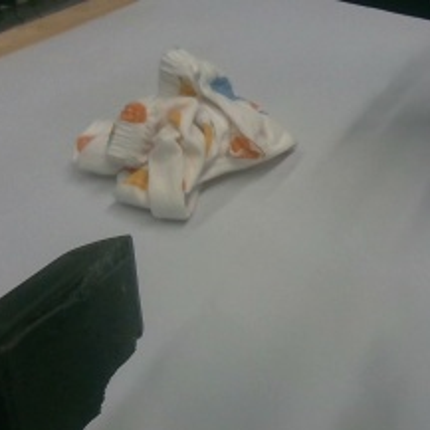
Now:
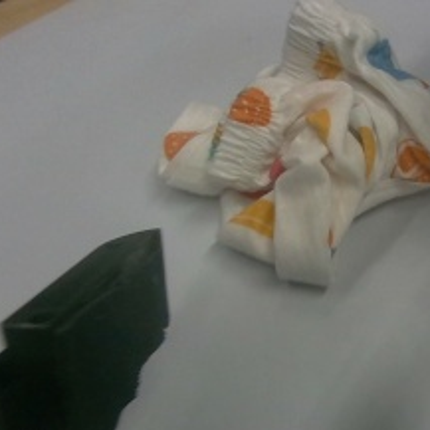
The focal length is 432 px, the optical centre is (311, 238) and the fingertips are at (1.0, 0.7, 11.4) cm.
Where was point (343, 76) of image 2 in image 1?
[195, 96]
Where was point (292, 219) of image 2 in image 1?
[159, 175]
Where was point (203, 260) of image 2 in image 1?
[104, 214]
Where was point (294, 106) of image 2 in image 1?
[160, 111]
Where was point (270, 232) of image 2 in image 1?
[146, 187]
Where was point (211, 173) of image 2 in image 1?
[108, 154]
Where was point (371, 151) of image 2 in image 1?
[210, 137]
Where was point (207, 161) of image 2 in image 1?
[105, 149]
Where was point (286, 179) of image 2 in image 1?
[154, 151]
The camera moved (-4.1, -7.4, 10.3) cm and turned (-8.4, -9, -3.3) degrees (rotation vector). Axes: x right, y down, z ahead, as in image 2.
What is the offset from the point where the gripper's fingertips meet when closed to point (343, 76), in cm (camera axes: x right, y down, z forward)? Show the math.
Same point in image 1: (195, 96)
Lens distortion: small
Without the rotation = (195, 96) rotated by (8.4, 9, 3.3) degrees = (271, 22)
Disparity in x = 271 - 343 = -72 px
Pixels from centre = 271 - 311 = -40 px
Depth = (focal length * move right - pixels from centre * move ahead) / disparity = (432 * (-4.1) - (-40) * 10.3) / (-72) = (-1771.2 - (-412)) / (-72) = -1359.2 / (-72) = 18.9 cm
Right of the camera = (x - centre x) * depth / focal length = (343 - 311) * 18.9 / 432 = 1.4 cm
Down from the camera = (y - centre y) * depth / focal length = (76 - 238) * 18.9 / 432 = -7.1 cm
Offset = (right, down, depth) - fingertips = (1.4, -7.1, 18.9) - (1.0, 0.7, 11.4) = (0.4, -7.8, 7.5) cm
Is that point where the fingertips would close? no
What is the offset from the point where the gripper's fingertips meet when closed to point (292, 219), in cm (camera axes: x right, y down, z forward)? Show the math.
Same point in image 1: (159, 175)
Lens distortion: small
Without the rotation = (159, 175) rotated by (8.4, 9, 3.3) degrees = (234, 106)
Disparity in y = 106 - 219 = -113 px
Pixels from centre = 106 - 238 = -132 px
Depth = (focal length * move down - pixels from centre * move ahead) / disparity = (432 * (-7.4) - (-132) * 10.3) / (-113) = (-3196.8 - (-1359.6)) / (-113) = -1837.2 / (-113) = 16.3 cm
Right of the camera = (x - centre x) * depth / focal length = (292 - 311) * 16.3 / 432 = -0.7 cm
Down from the camera = (y - centre y) * depth / focal length = (219 - 238) * 16.3 / 432 = -0.7 cm
Offset = (right, down, depth) - fingertips = (-0.7, -0.7, 16.3) - (1.0, 0.7, 11.4) = (-1.7, -1.4, 4.9) cm
Is that point where the fingertips would close? no
